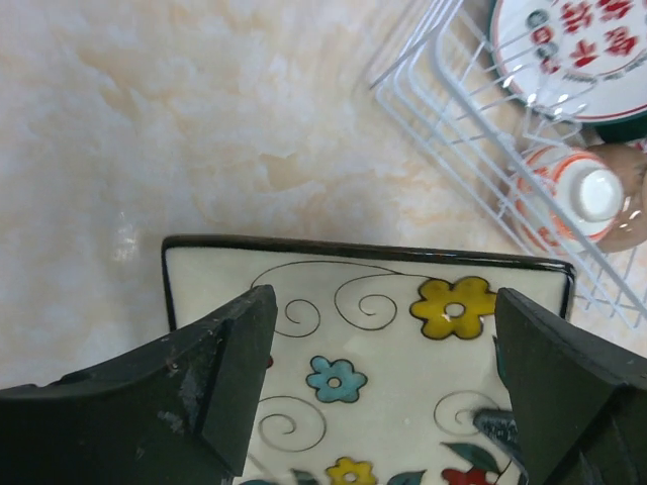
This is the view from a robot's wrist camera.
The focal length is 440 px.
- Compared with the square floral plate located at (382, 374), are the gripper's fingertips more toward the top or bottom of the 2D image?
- top
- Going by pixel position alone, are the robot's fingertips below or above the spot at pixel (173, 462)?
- above
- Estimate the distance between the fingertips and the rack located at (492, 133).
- 19.4 centimeters
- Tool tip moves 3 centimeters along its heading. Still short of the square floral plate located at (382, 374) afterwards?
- nope
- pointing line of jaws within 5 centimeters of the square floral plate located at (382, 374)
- nope
